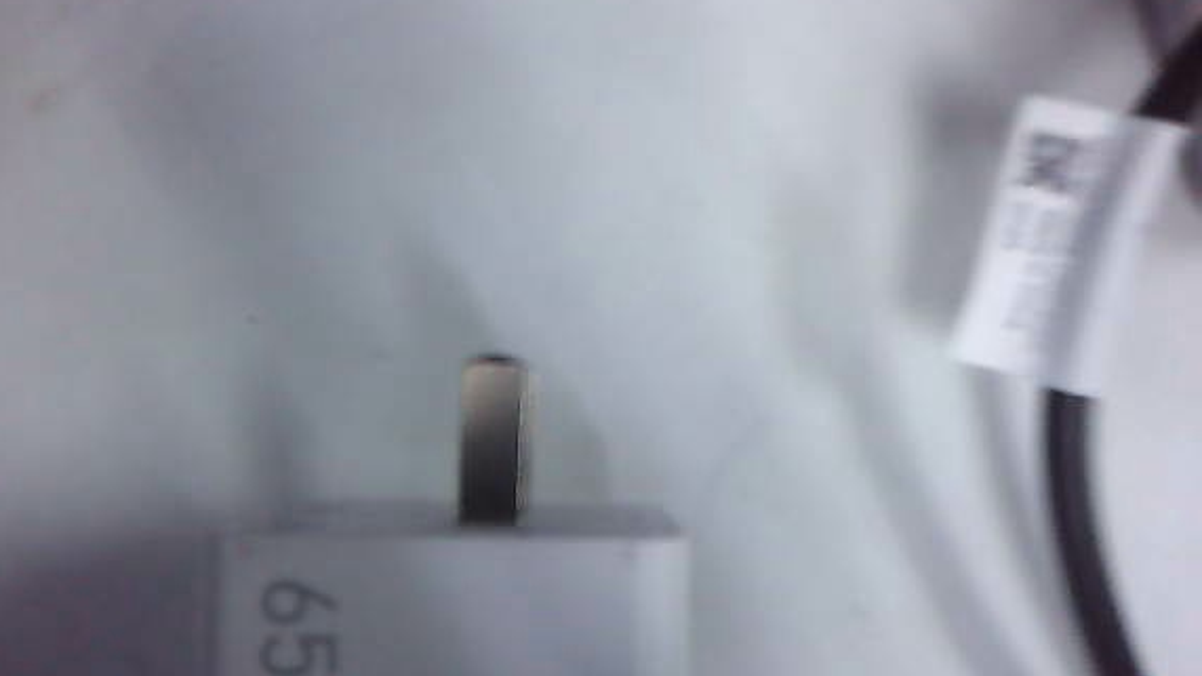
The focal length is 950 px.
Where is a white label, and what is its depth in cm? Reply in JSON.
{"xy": [1083, 169], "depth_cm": 12.0}
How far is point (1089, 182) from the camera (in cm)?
12.0
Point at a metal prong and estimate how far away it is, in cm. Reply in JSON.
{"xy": [493, 470], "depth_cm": 9.6}
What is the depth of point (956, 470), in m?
0.143
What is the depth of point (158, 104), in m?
0.123
